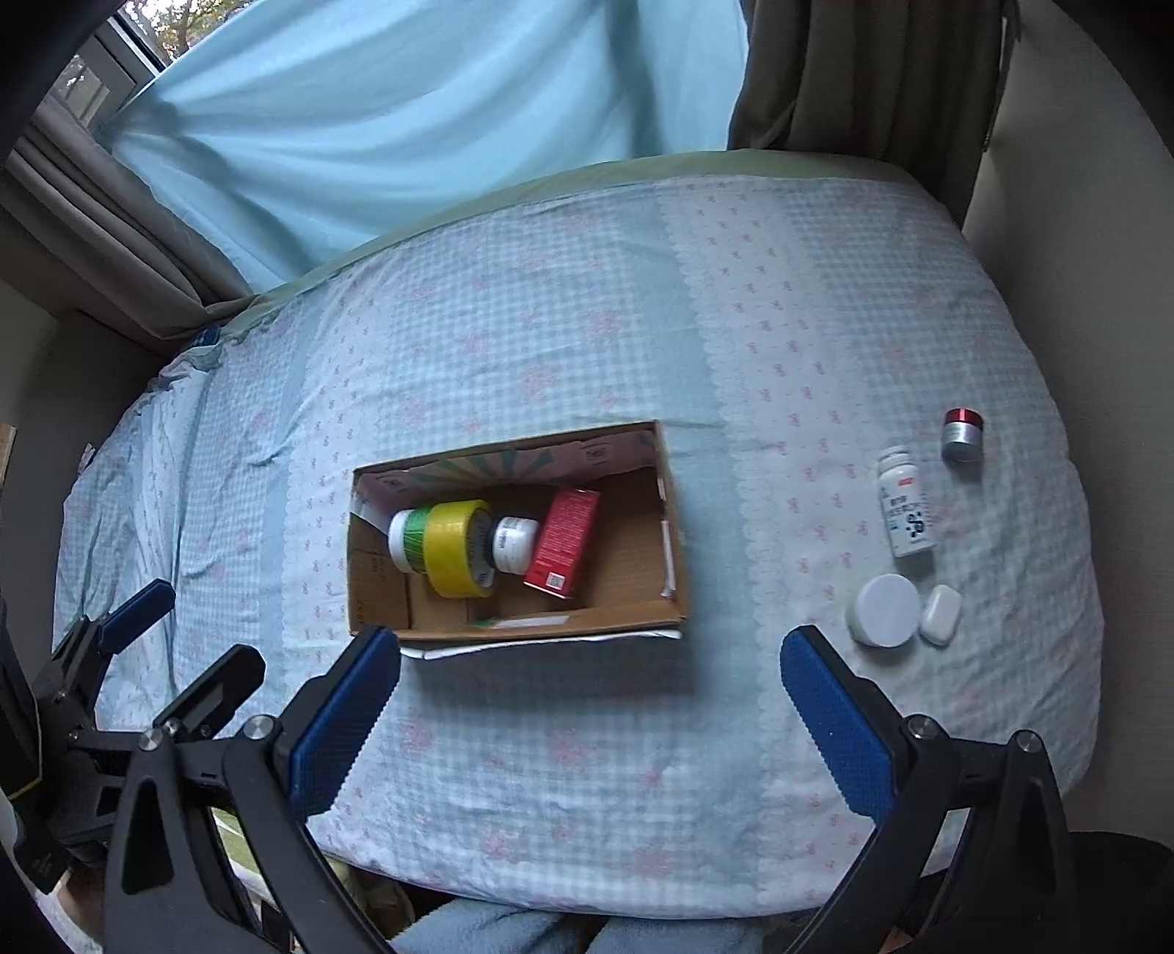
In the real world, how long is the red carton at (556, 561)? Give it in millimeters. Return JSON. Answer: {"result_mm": 97}
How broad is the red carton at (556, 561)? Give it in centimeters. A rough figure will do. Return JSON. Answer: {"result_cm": 4}
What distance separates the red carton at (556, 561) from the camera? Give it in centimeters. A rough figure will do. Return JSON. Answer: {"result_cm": 40}
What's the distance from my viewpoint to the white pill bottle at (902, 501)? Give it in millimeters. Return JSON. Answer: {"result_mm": 341}
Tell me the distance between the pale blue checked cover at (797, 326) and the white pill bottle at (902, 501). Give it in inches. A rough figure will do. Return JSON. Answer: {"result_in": 9}
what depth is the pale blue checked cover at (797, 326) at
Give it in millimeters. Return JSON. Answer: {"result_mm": 442}
